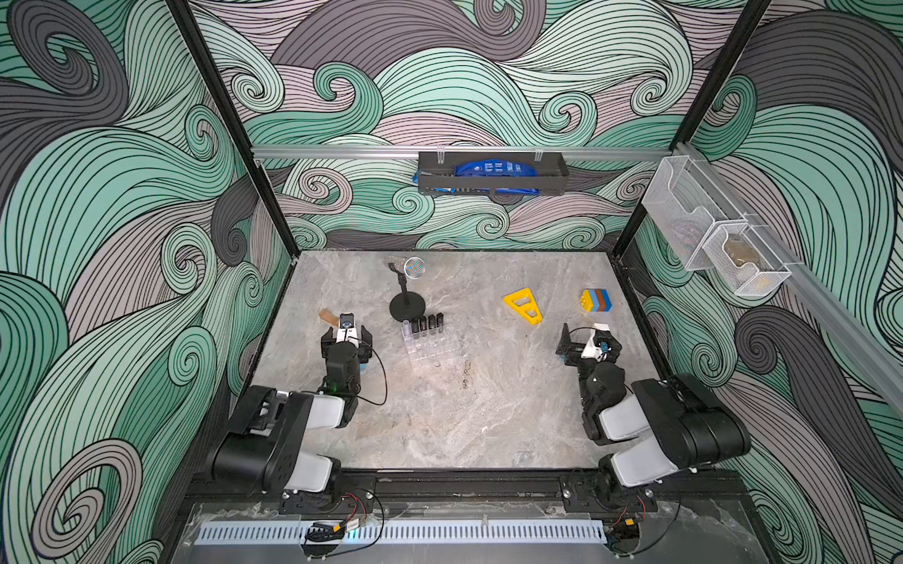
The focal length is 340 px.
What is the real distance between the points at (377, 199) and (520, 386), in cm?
72.4
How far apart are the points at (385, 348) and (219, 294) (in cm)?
44.6
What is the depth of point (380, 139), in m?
0.960
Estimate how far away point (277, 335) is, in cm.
102.1
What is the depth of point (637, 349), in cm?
98.0
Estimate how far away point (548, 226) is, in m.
1.212
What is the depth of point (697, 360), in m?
0.903
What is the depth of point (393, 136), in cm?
95.9
